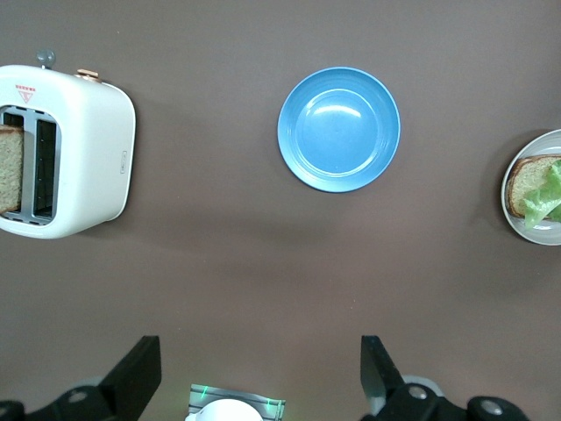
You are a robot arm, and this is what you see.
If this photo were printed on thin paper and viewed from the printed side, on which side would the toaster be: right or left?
Left.

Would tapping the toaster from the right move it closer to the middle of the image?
No.

